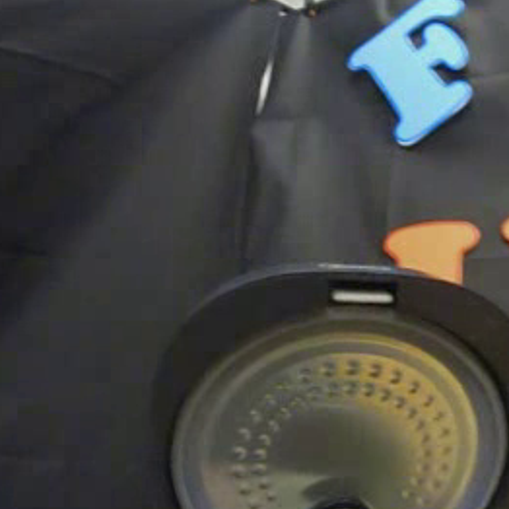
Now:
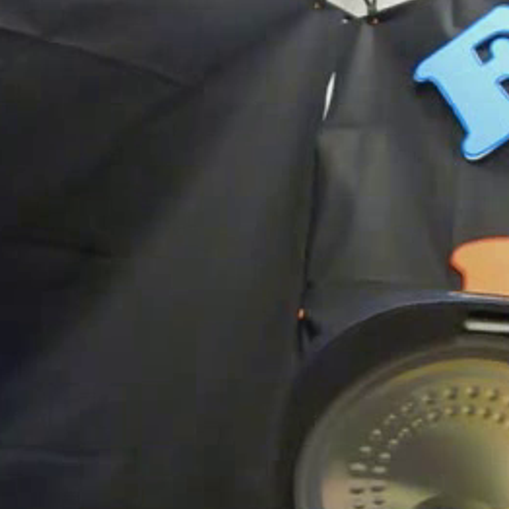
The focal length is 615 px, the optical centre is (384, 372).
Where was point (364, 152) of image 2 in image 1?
[298, 142]
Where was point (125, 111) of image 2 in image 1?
[56, 109]
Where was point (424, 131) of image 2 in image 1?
[357, 118]
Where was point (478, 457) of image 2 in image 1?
[367, 438]
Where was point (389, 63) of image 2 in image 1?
[325, 53]
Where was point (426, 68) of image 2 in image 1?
[360, 57]
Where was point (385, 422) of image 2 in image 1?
[262, 403]
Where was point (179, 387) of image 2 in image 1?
[116, 384]
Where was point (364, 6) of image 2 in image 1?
out of view
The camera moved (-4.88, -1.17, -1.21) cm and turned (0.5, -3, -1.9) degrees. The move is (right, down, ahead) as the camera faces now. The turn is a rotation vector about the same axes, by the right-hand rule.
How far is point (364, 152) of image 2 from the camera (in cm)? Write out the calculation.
Match in image 1: (298, 142)
Lens distortion: too large to triangulate
Depth by eye: about 106.7 cm
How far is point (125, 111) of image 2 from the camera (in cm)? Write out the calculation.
Match in image 1: (56, 109)
Lens distortion: too large to triangulate
Depth by eye: about 83.1 cm
